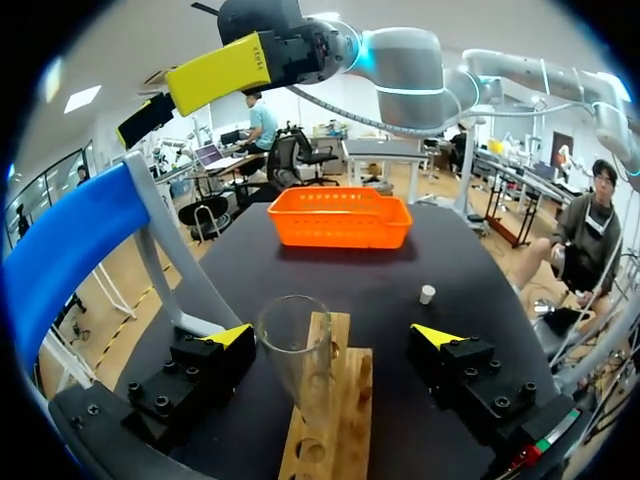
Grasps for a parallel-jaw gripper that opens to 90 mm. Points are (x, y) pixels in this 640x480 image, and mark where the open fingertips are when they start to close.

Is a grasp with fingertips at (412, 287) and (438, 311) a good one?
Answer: Yes

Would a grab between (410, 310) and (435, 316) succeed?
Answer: No

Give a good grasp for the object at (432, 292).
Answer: [[413, 294], [436, 303]]

